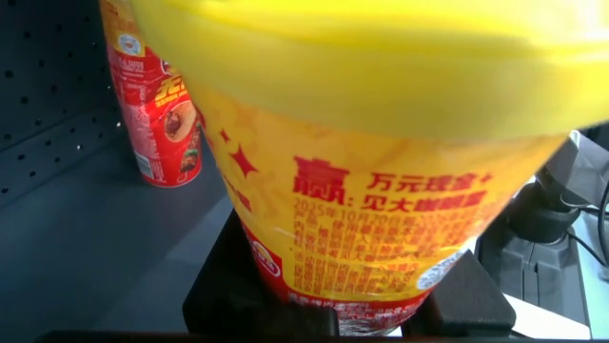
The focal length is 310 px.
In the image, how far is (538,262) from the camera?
46.2 cm

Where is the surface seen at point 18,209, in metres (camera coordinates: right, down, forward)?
(-0.275, 0.032, 0.297)

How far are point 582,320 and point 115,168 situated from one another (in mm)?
615

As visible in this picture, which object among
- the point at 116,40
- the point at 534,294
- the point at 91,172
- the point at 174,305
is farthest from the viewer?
the point at 534,294

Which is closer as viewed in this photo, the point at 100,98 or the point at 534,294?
the point at 100,98

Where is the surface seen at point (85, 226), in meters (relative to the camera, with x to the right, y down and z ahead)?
(-0.215, 0.049, 0.303)

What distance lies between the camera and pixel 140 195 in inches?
13.39

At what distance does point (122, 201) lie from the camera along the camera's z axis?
330 mm

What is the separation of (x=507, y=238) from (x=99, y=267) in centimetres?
54.0

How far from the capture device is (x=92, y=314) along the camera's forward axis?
256mm

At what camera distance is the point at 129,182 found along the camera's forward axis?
34.8cm

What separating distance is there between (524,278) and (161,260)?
0.473m

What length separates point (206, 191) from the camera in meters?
0.369

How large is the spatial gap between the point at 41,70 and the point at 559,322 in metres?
0.633

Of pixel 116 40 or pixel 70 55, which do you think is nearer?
pixel 116 40

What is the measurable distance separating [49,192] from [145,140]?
12.4cm

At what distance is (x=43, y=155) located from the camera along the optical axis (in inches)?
11.90

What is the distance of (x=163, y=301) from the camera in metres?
0.277

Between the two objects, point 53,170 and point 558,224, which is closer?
point 53,170

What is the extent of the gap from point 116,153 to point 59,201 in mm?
79

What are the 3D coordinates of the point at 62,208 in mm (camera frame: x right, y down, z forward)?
(-242, 32, 309)

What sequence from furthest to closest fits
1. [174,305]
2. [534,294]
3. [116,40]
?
[534,294], [174,305], [116,40]

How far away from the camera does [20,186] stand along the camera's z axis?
0.298 metres
